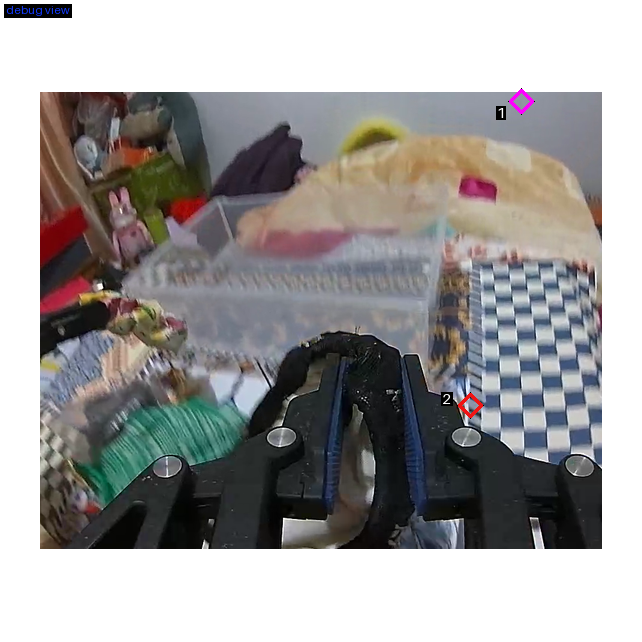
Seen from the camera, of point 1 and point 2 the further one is point 1.
